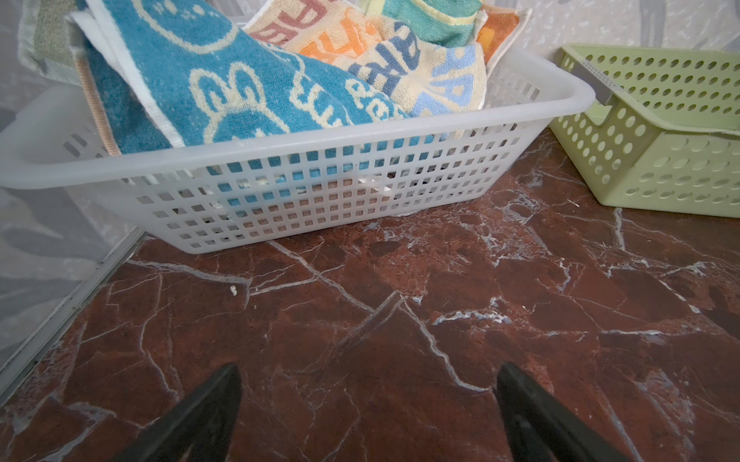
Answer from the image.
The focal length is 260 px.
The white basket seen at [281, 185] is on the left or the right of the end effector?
left
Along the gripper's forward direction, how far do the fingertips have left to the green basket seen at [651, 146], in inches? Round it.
6 in
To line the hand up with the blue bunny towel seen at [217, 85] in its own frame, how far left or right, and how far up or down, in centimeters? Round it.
left: 8 cm; up: 9 cm
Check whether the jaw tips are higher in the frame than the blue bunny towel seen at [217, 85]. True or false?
false
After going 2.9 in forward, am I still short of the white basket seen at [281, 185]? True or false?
true
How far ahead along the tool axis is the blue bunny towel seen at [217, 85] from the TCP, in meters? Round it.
0.10 m
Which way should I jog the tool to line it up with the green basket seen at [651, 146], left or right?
right
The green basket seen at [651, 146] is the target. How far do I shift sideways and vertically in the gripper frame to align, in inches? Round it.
right: 9 in; up: 2 in
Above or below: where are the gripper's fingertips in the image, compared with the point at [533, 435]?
above
